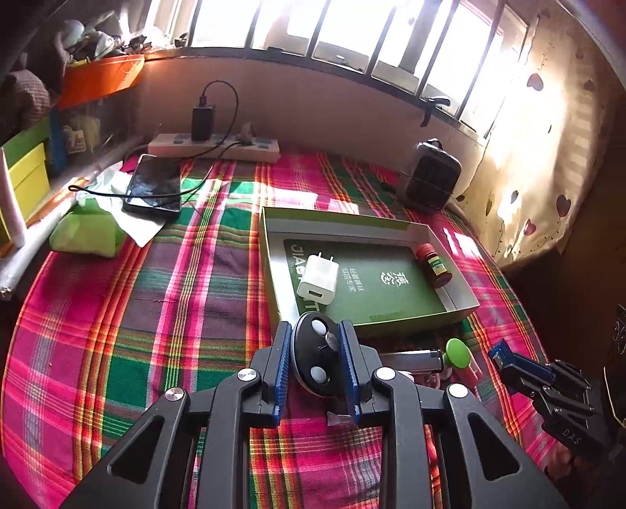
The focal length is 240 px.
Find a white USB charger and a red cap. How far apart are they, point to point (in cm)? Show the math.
White USB charger: at (318, 283), depth ≈ 21.5 cm
Red cap: at (425, 249), depth ≈ 30.3 cm
Gap across the image ≈ 15.2 cm
Depth gap = 30.3 - 21.5 = 8.8 cm
Total distance = √(gap across the image² + depth gap²) = √(15.2² + 8.8²) = 17.6 cm
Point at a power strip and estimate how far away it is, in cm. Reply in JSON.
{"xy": [166, 145], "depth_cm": 34.1}
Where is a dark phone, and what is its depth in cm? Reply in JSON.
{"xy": [157, 175], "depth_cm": 27.2}
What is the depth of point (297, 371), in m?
0.10
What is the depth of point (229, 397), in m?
0.07
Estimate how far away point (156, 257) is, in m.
0.21
